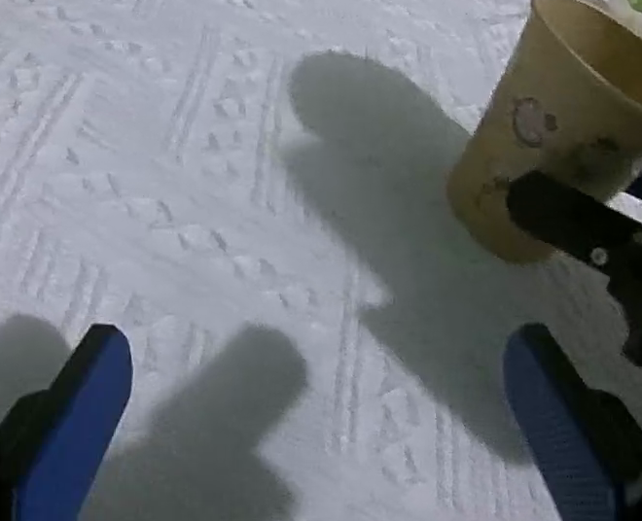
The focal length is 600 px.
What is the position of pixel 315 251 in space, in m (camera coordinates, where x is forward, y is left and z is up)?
(0.193, 0.002, 0.003)

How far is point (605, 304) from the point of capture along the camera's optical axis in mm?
230

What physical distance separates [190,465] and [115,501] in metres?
0.021

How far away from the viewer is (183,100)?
21.3cm

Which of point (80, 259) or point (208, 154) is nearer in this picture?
point (80, 259)

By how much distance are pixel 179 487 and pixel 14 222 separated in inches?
3.46

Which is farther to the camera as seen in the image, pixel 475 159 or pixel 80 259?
pixel 475 159

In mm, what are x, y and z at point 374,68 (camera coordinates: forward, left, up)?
(272, -25, 90)

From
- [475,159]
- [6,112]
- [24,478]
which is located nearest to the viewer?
[24,478]

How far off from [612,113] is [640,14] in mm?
351

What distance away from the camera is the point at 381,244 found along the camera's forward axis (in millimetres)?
206

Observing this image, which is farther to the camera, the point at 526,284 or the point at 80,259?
the point at 526,284

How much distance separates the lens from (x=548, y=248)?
8.77 inches

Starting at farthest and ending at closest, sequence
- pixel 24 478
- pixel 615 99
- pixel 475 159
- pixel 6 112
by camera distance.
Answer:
pixel 475 159 → pixel 6 112 → pixel 615 99 → pixel 24 478

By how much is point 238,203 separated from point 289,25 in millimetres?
120

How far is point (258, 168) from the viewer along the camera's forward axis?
0.677 feet

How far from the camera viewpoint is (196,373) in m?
0.154

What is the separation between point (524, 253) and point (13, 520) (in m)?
0.197

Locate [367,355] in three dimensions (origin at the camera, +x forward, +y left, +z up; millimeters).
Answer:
(177, -14, -28)

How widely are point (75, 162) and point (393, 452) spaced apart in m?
0.130

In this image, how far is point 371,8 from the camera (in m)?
0.309

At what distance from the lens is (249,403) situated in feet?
0.508

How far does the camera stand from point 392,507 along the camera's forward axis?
151 millimetres
